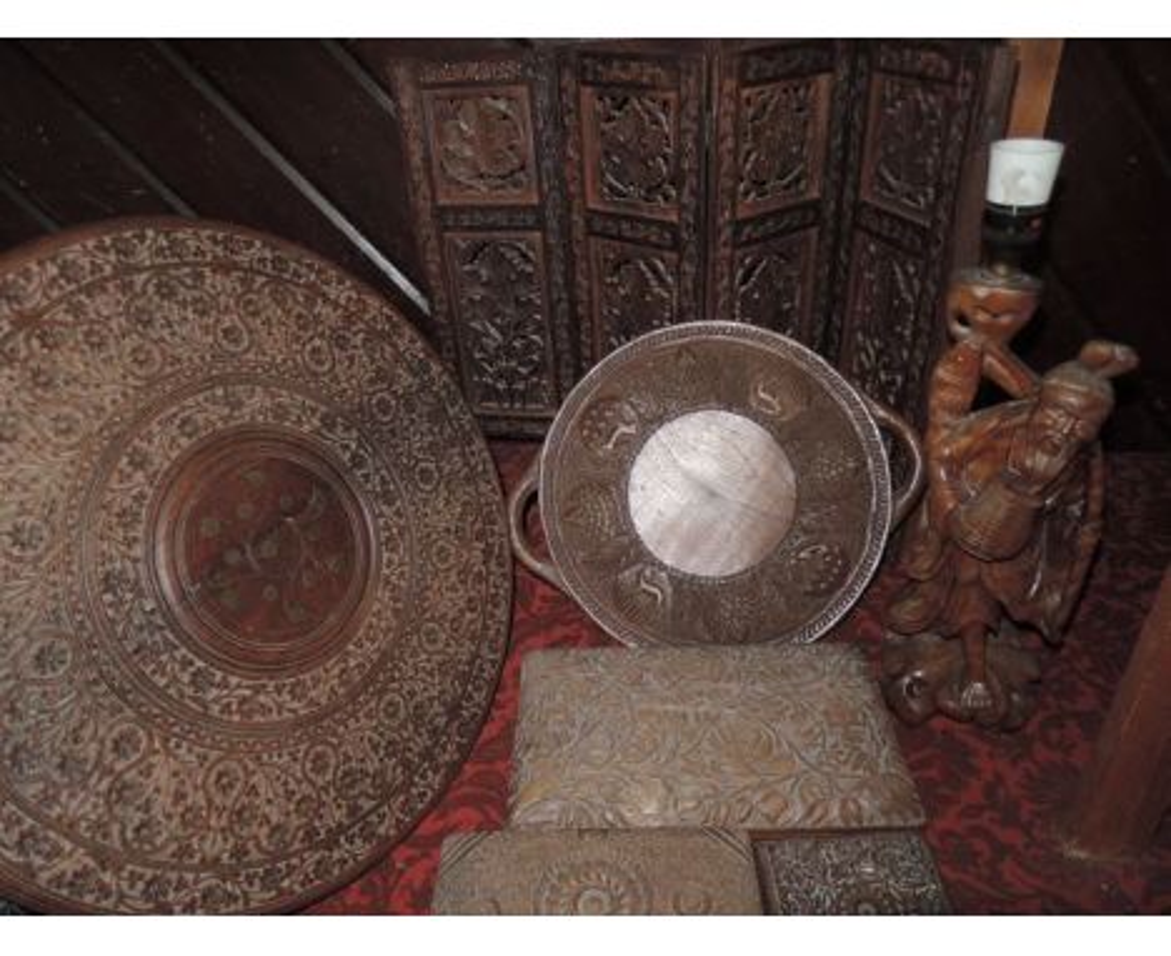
Prompt: what's the real distance the small carved box seen at <706, 742> to the carved screen panel seen at <494, 228>
Response: 46 cm.

Prompt: For this image, is the camera closer to the surface at <133, 724> or not, when compared with the carved screen panel seen at <494, 228>? Return a boolean.
Response: True

Prompt: i need the depth for the small carved box seen at <706, 742>
Response: 70 cm.

Prompt: Which is more close to camera, the surface at <268, 649> or the surface at <546, 61>?
Response: The surface at <268, 649>.

Prompt: I'd like the distance from the camera to the surface at <776, 216>.
Response: 90 cm.

